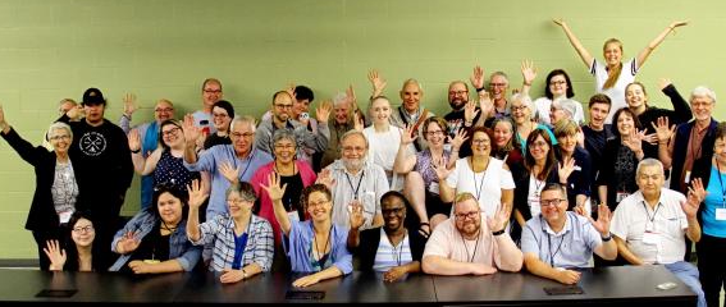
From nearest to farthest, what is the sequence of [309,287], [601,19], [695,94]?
[309,287] < [695,94] < [601,19]

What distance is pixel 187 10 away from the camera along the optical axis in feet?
20.5

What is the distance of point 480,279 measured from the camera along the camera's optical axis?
332 centimetres

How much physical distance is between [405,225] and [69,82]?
143 inches

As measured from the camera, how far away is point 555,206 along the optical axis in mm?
3700

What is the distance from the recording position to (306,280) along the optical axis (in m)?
3.31

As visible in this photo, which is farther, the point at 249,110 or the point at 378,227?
the point at 249,110

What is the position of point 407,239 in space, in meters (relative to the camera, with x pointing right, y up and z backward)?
(0.25, -0.47, -3.85)

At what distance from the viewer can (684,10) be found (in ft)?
19.7

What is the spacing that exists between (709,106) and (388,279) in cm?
269

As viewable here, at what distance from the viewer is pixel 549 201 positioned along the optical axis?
12.2 ft

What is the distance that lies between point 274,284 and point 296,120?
2439 millimetres

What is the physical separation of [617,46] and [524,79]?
806 millimetres

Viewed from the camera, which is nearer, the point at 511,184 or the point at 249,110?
the point at 511,184

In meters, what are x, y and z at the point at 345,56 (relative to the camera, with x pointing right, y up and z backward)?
(-0.16, 0.85, -6.20)

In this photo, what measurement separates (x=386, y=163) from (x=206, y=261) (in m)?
1.54

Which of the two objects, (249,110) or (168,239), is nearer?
(168,239)

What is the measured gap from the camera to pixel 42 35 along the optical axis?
6296 mm

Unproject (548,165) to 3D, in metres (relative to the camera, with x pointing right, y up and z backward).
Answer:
(1.15, -0.08, -4.34)

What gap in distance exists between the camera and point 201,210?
490cm

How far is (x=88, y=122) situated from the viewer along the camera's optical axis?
214 inches

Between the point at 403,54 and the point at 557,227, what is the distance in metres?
2.79

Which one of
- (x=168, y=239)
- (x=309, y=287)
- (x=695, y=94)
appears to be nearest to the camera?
(x=309, y=287)
